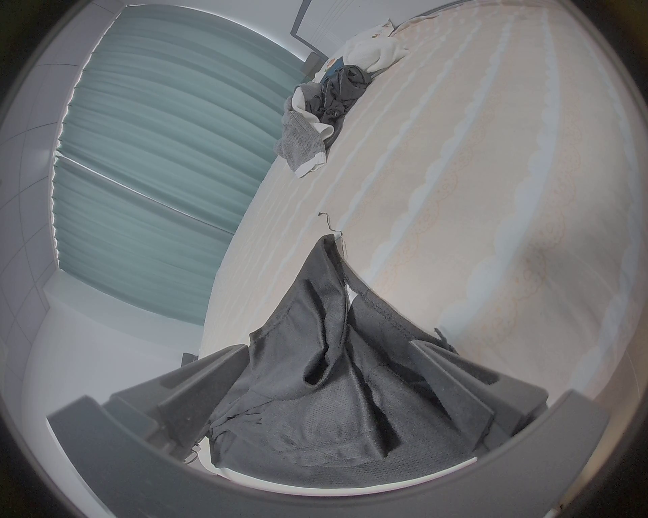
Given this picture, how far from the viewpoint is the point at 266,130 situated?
4.070 feet

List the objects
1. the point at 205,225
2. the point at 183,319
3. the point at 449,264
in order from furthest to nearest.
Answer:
1. the point at 183,319
2. the point at 205,225
3. the point at 449,264

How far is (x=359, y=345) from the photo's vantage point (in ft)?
0.384

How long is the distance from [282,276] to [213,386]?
22.0 cm

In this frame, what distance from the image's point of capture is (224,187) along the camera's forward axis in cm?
139.1

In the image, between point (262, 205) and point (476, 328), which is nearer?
point (476, 328)

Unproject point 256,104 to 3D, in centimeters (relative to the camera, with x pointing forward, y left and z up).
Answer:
(108.5, 54.8, 126.7)

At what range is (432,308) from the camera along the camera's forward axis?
9.4cm

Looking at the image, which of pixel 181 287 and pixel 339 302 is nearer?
pixel 339 302

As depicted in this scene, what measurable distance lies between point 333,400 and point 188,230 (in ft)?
6.436

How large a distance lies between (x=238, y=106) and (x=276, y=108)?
320 millimetres

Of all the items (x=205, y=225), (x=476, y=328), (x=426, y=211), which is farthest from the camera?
(x=205, y=225)

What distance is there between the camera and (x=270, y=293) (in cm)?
29.0

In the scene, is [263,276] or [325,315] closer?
[325,315]

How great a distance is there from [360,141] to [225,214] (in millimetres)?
1657

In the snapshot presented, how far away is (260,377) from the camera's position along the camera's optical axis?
19.3 centimetres

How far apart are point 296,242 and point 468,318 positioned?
0.242 meters

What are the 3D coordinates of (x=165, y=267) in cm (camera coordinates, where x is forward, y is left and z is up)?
(155.4, 178.3, -9.9)

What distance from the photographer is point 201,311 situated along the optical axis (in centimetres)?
205.4

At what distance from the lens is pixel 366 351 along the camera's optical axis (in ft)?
0.364

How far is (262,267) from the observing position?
377 mm

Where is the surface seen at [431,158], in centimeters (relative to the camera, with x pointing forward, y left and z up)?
(12.7, -9.6, 9.0)

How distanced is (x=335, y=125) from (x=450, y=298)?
409 millimetres
